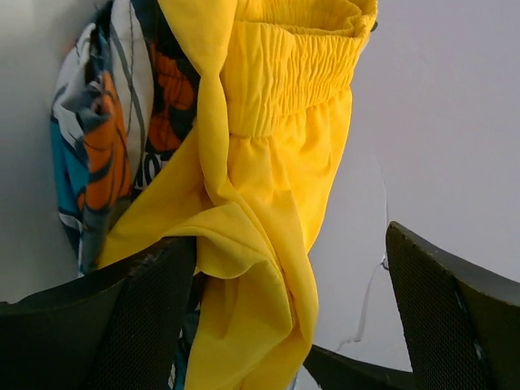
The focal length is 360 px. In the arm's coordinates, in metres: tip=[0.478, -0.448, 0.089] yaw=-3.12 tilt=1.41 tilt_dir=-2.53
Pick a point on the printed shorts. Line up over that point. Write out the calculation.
Printed shorts: at (100, 146)
Where the gripper would land: (253, 220)
Offset right in the image ≈ -0.048 m
Offset up in the image ≈ 0.041 m
Image right, in the arm's axes = (cos(yaw), sin(yaw)) = (cos(-3.12), sin(-3.12)) = (-1.000, -0.022)
Image up, in the arm's axes = (-sin(yaw), cos(yaw)) = (0.022, -1.000)
Move = offset right * image right + offset up * image up = -0.048 * (-1.000, -0.022) + 0.041 * (0.022, -1.000) = (0.049, -0.040) m
New position = tip + move = (0.478, -0.448) + (0.049, -0.040) = (0.527, -0.488) m
Distance to move = sqrt(0.049^2 + (-0.040)^2) = 0.063 m
Lined up before moving (within 0.02 m)? 0.063 >= 0.02, so no
